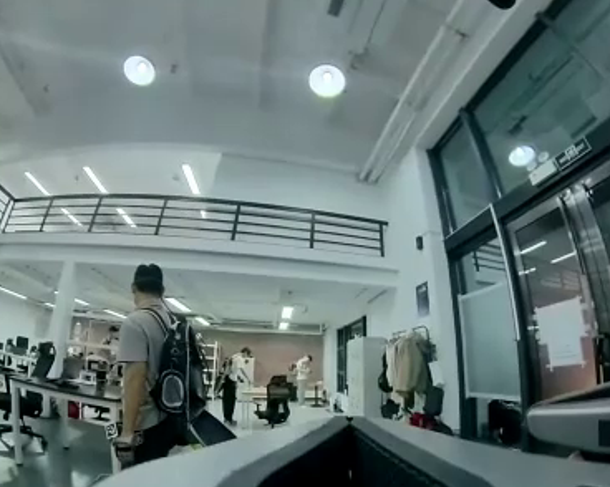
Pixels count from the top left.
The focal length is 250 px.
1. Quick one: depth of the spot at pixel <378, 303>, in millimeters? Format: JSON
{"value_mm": 4876}
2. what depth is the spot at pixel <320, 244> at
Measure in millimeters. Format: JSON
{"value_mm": 4503}
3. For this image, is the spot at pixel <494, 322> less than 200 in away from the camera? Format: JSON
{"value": true}
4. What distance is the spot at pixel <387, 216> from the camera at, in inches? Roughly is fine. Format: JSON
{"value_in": 193}
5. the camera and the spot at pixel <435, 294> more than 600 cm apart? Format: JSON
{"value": false}
